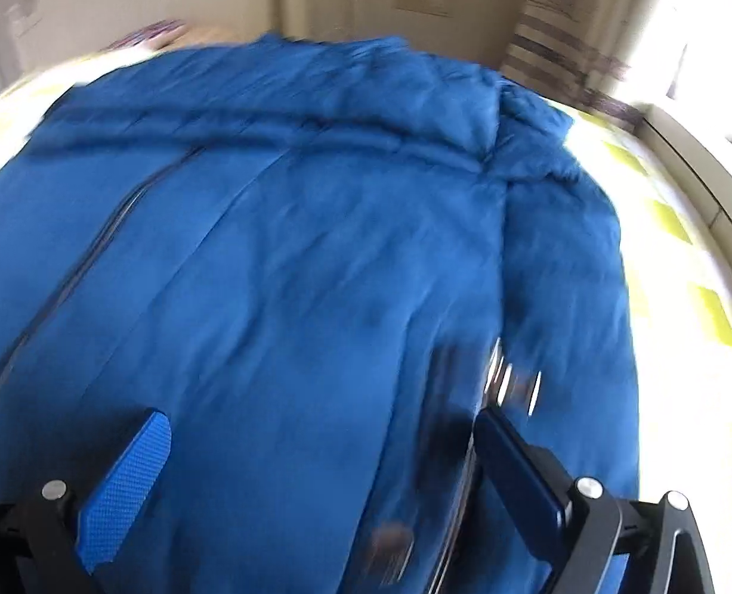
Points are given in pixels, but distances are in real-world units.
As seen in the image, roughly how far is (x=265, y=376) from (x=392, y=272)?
0.070 meters

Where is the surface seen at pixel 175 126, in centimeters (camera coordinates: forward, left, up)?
(21.6, 13.0, 12.3)

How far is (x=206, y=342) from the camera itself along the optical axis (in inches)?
5.11

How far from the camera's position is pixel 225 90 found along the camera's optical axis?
0.748 feet

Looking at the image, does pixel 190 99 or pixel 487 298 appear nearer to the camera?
pixel 487 298

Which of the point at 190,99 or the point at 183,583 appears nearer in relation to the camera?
the point at 183,583

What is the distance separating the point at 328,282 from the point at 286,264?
0.021 m

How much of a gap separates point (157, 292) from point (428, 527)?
0.458 ft

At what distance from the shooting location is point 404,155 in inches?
8.54

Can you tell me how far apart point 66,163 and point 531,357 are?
0.325 meters

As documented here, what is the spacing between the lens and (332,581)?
0.279 feet

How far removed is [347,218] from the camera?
0.179 meters

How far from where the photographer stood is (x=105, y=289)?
0.451ft

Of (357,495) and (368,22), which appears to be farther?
(368,22)

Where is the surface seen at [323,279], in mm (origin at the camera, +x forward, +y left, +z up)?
(155, 18, 7)

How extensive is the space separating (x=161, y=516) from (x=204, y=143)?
0.218 meters

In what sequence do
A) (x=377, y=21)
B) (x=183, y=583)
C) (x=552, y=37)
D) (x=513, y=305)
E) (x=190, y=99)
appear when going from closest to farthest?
(x=183, y=583) < (x=513, y=305) < (x=190, y=99) < (x=552, y=37) < (x=377, y=21)

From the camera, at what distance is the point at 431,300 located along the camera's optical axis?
0.503ft

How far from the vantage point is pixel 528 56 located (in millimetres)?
688

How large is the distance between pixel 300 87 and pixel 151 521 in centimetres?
26.3

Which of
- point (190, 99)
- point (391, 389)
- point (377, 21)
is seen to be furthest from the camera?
point (377, 21)

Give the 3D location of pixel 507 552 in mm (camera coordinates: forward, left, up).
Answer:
(92, -49, -81)

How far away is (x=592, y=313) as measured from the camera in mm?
153
